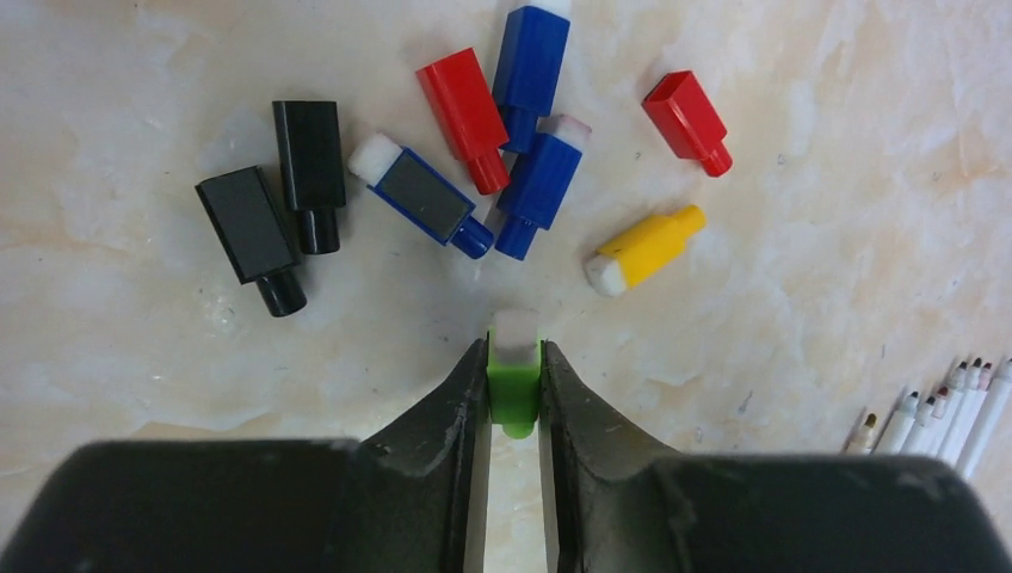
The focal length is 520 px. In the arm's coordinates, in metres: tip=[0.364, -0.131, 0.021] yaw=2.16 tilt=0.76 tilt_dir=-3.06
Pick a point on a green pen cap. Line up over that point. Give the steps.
Green pen cap: pixel (514, 383)
Spot straight below the gripper: (503, 345)
Offset right in the picture ≈ -0.012 m, ignoring height (the point only appears right of the landing spot because of the viewpoint)
Offset up in the picture ≈ 0.003 m
Picture right, in the arm's axes = (cos(yaw), sin(yaw)) = (cos(2.16), sin(2.16)) = (-0.556, 0.831)
Picture up, in the arm's axes = (-sin(yaw), cos(yaw)) = (-0.831, -0.556)
Move = offset right × picture right + offset up × picture up = -0.012 × (-0.556, 0.831) + 0.003 × (-0.831, -0.556) = (0.004, -0.012) m
Target = tip + move = (0.364, -0.131) + (0.004, -0.012) = (0.368, -0.143) m
Length of the move = √(0.004² + (-0.012)²) = 0.013 m
Lined up before moving (within 0.02 m)? 0.013 < 0.02, so yes
